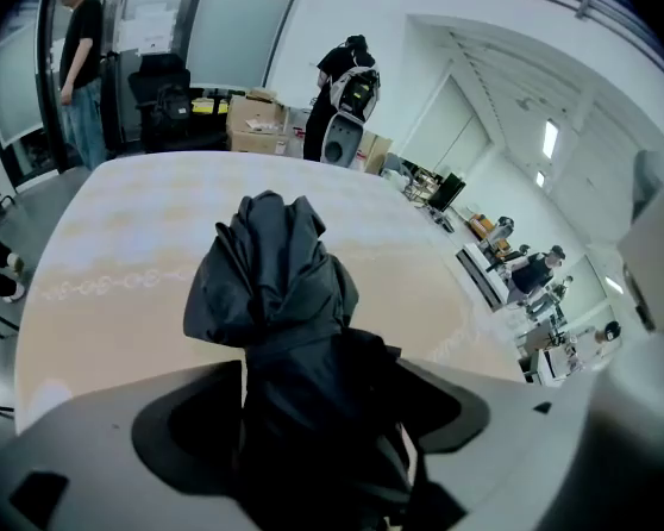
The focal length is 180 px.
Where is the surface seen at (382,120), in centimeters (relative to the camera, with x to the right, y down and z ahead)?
(72.4, -204.2, 212.4)

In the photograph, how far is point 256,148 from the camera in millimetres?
1206

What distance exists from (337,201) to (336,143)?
1227mm

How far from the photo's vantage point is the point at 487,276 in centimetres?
123.6

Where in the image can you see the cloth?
(123, 247)

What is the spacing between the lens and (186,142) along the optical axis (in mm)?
832

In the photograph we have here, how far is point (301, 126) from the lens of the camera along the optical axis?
1493mm

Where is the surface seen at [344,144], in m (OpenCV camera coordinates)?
(0.103, -0.938, 1.254)

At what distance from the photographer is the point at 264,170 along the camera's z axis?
297mm

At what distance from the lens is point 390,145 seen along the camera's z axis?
2.479 meters

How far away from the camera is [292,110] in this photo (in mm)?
1295

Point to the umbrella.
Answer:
(277, 282)

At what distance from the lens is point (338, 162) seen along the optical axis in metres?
1.335
